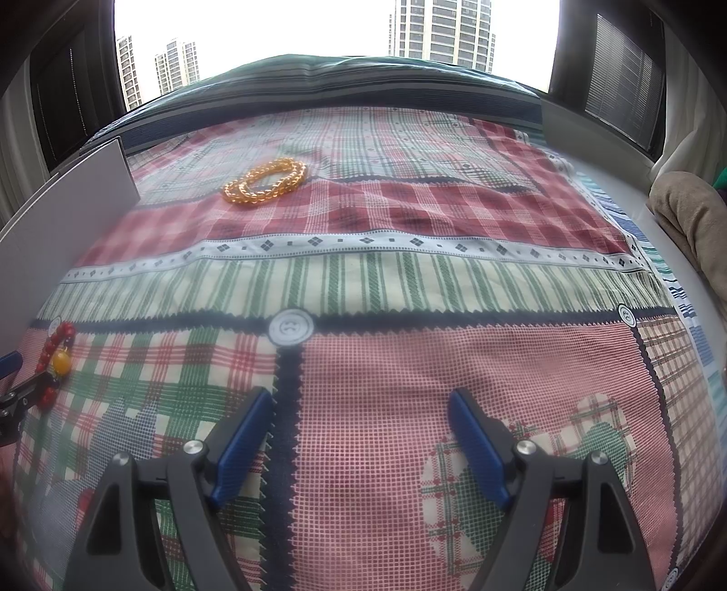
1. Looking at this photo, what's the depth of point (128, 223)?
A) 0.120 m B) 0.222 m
B
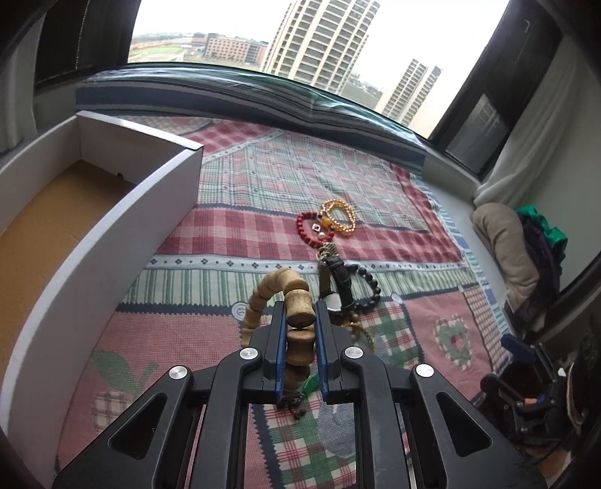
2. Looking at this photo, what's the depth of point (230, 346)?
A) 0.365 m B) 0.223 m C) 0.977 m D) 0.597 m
B
